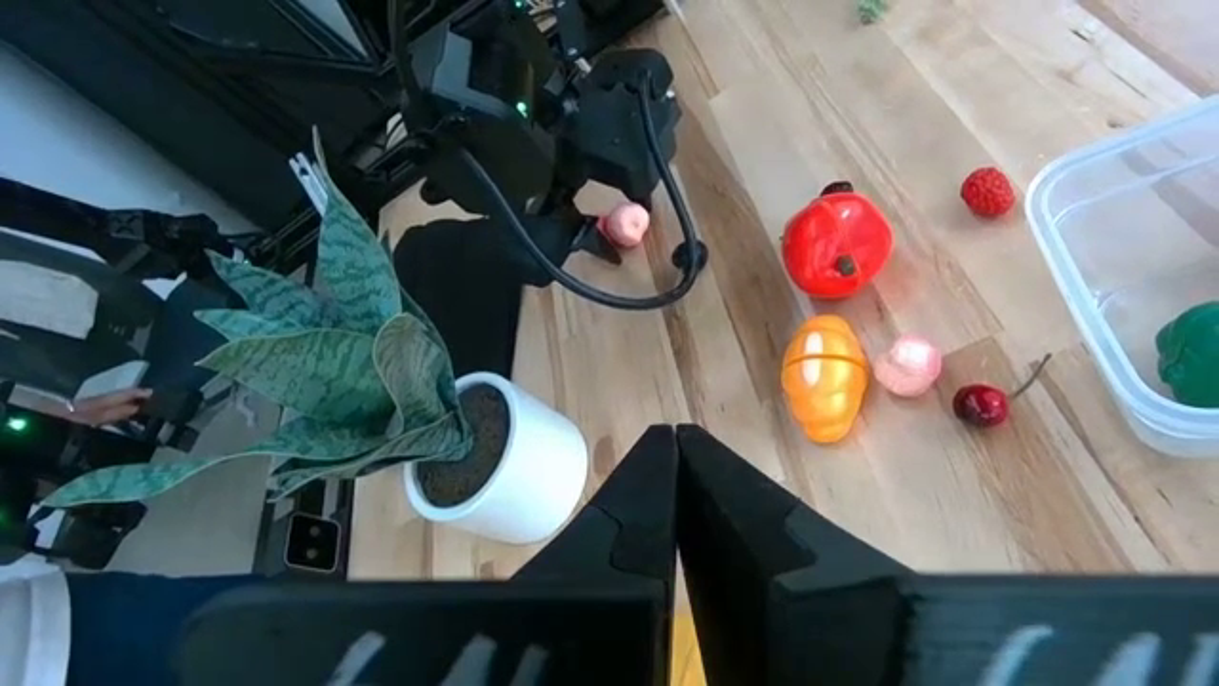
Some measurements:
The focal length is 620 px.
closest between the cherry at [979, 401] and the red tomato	the cherry
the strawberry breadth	1.1 inches
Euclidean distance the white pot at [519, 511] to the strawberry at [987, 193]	12.8 inches
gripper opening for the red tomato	2.3 inches
